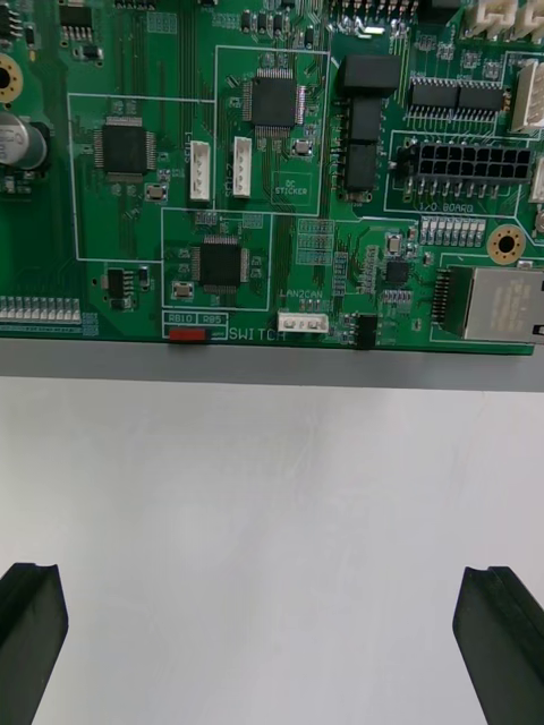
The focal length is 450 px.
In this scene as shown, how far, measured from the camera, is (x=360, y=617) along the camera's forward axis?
0.31m

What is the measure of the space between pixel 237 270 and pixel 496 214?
0.211 ft

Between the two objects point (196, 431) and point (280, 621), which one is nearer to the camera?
point (196, 431)

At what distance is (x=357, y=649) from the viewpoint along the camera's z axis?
308mm

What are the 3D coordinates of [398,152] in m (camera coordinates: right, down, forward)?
(0.031, -0.049, 0.103)

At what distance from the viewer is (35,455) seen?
0.28 m

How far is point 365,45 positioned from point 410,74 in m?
0.01

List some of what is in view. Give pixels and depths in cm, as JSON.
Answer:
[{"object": "board", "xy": [273, 171], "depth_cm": 10.4}]

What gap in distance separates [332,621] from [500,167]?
0.997 feet

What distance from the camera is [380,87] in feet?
0.30

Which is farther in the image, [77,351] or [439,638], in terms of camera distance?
[439,638]

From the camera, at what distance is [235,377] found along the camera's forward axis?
117mm

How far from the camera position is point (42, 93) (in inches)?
3.85

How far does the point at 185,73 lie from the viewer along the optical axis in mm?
98

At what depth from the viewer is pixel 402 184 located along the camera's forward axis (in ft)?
0.34

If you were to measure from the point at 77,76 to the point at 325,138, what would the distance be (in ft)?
0.19

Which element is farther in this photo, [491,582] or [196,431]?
[196,431]

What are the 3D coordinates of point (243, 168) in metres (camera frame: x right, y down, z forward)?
(-0.005, -0.045, 0.101)
